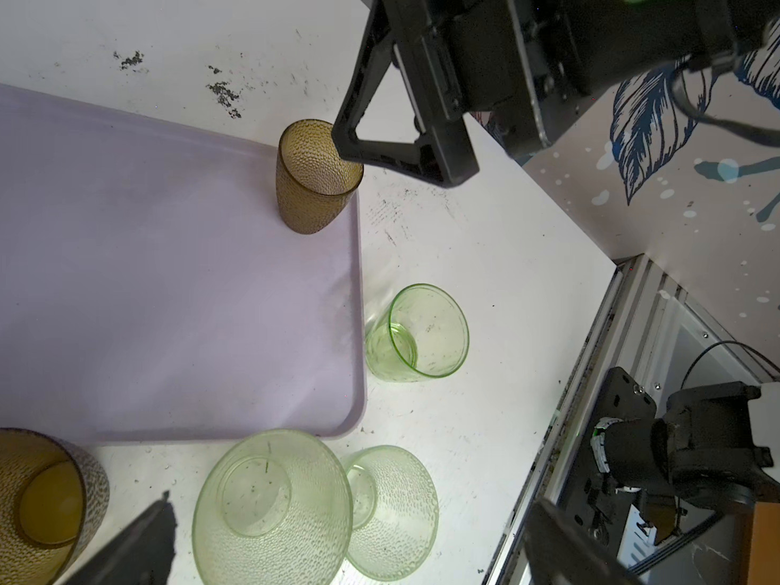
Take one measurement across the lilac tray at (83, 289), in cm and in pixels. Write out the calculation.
Physical size ≈ 28.0 cm
Edge pixels: (103, 108), (103, 441)
Apparent size = 441 − 108 = 333 px
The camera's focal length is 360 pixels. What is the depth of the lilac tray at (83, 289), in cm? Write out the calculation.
Distance from the camera = focal length × physical size / apparent size = 360 × 28.0 / 333 = 30.3 cm
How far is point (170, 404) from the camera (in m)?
0.277
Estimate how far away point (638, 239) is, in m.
0.542
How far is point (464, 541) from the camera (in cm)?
32.2
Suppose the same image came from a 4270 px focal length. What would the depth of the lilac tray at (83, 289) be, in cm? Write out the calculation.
Distance from the camera = focal length × physical size / apparent size = 4270 × 28.0 / 333 = 359.0 cm
